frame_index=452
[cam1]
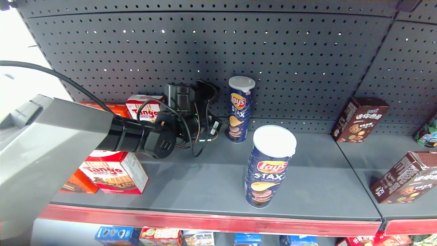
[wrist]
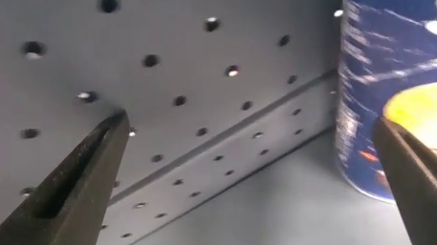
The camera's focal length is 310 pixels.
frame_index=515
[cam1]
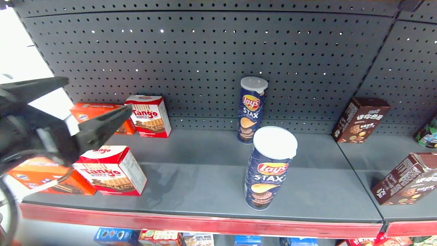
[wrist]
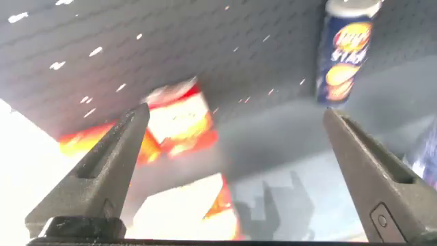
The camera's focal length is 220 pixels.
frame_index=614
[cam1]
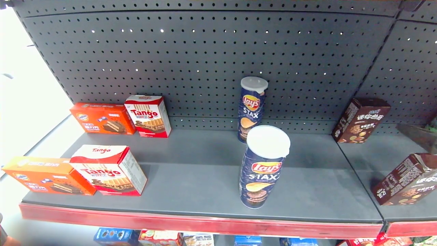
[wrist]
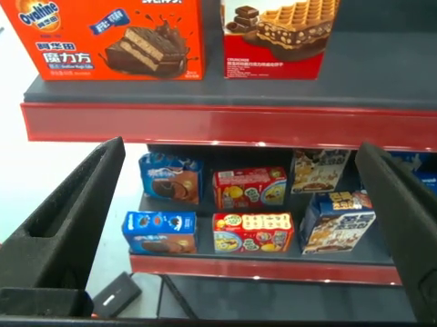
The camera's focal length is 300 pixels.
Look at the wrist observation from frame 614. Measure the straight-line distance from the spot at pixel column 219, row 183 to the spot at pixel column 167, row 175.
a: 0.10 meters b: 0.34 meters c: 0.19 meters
a
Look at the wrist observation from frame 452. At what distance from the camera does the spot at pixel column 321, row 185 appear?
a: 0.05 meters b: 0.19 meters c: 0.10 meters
b
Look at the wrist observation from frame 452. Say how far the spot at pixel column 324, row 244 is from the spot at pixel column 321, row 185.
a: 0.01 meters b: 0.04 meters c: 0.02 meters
b
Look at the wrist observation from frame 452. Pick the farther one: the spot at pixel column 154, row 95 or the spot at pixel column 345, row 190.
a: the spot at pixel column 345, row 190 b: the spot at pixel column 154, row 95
a
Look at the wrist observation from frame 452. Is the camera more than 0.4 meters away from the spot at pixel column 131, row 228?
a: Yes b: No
b
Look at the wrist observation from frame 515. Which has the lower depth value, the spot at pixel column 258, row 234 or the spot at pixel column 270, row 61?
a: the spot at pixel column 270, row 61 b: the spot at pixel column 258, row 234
b
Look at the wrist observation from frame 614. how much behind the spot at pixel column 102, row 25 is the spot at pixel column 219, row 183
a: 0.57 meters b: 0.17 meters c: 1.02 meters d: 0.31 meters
d
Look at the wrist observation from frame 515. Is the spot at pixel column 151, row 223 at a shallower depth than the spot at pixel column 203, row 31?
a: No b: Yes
b
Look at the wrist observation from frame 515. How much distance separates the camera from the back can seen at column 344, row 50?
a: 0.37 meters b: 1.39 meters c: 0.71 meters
a
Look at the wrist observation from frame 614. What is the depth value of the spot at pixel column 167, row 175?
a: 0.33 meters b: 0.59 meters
b
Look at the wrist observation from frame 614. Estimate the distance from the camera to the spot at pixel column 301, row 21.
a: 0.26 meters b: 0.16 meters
a
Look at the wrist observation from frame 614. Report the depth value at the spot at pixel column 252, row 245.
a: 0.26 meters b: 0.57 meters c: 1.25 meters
b
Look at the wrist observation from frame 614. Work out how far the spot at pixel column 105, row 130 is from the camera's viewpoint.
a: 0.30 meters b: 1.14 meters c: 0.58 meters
a
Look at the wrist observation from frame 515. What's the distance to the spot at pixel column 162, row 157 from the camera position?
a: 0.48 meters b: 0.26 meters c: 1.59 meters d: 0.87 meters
a
